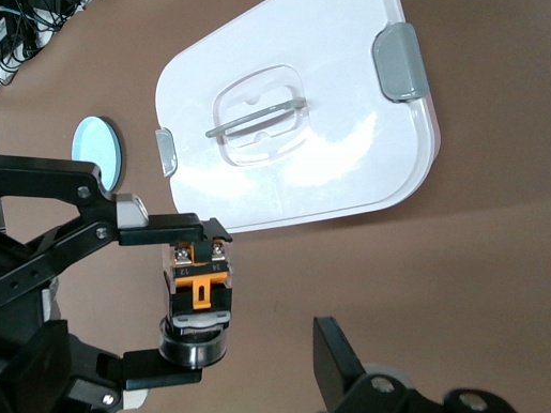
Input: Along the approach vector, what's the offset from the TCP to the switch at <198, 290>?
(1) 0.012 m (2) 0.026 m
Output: (2)
